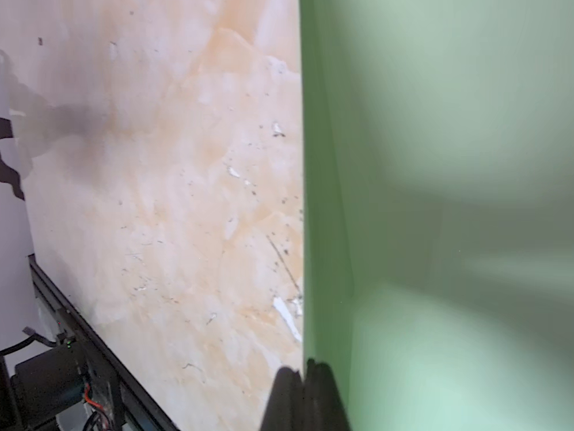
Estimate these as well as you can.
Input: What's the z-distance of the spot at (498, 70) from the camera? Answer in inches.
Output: 3.4 inches
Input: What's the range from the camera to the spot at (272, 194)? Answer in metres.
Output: 0.170 metres
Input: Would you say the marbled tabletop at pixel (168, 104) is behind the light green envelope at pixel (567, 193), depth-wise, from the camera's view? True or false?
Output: True
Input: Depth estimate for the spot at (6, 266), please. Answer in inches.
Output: 27.2 inches
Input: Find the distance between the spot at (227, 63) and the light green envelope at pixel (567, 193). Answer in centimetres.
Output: 13.9 centimetres
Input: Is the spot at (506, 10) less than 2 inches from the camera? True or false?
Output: False
